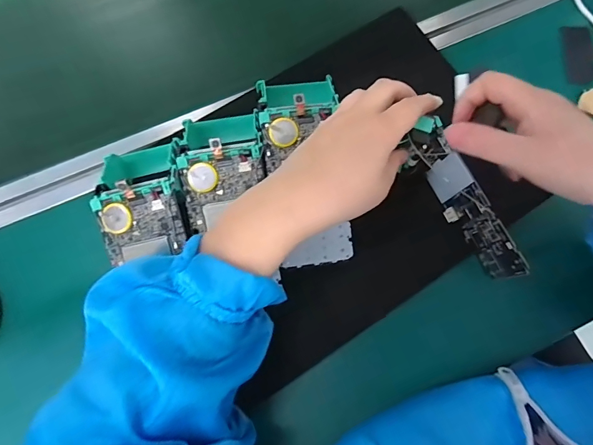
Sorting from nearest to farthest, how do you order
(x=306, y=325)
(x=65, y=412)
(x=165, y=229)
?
(x=65, y=412)
(x=165, y=229)
(x=306, y=325)

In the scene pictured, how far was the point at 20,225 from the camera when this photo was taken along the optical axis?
3.056ft

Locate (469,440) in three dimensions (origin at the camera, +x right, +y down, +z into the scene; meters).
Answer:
(0.110, 0.135, 0.255)

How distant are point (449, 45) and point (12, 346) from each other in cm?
106.7

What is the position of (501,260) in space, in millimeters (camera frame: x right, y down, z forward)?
(163, 30, 304)

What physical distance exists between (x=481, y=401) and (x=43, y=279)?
1.053m

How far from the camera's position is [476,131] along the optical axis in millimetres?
260

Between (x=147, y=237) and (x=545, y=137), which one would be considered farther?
(x=147, y=237)

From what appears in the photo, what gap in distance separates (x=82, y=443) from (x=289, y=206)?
0.614 ft

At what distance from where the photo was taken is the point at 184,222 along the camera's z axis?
0.340 meters

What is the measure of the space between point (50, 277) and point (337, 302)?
0.892m

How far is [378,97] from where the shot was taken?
0.280m

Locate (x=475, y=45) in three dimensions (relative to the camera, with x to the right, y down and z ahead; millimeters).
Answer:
(229, -226, 464)

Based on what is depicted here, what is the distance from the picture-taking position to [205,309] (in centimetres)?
26.5

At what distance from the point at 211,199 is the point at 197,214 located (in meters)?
0.017

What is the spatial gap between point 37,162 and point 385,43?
1.501 meters

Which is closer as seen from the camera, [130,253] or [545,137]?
[545,137]

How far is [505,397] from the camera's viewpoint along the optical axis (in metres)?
0.279

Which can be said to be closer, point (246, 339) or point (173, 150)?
point (246, 339)

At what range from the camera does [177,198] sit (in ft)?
1.114

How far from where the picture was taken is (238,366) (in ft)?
0.951

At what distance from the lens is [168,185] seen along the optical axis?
0.327 meters

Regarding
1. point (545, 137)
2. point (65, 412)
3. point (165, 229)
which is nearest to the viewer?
point (545, 137)
